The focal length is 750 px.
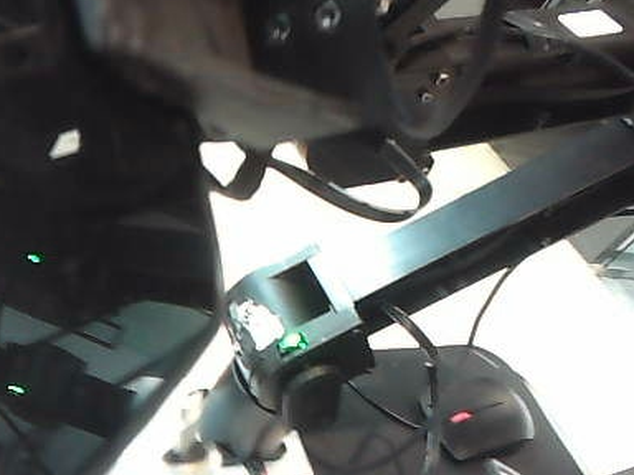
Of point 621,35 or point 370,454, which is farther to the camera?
point 370,454

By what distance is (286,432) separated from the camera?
0.454m

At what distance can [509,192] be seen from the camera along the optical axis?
38.1 cm

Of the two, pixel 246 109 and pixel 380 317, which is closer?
pixel 246 109

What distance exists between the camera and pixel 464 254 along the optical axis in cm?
39.4

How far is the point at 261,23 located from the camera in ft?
0.499

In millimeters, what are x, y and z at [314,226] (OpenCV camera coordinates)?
(-3, -11, 735)

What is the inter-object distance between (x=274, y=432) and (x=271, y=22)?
13.27 inches

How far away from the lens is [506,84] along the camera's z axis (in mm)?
312

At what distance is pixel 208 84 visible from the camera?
4.68 inches

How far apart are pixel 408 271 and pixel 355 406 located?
0.614ft

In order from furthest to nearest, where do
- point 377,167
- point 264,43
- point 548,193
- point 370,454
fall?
point 370,454
point 548,193
point 377,167
point 264,43

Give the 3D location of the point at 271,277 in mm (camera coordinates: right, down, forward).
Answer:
(-25, 22, 403)

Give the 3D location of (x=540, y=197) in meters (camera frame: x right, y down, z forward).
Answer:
(0.108, -0.020, 0.376)

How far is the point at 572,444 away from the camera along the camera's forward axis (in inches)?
23.52

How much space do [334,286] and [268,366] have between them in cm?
5.5

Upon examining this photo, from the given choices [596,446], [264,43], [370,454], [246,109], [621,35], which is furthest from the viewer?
[596,446]

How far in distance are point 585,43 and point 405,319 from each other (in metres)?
0.169

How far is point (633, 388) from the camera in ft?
2.142

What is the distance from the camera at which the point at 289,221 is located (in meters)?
0.726

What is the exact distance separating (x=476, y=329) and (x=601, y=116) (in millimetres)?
307

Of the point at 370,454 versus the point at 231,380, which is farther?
the point at 370,454

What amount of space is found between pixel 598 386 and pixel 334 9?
57.0cm
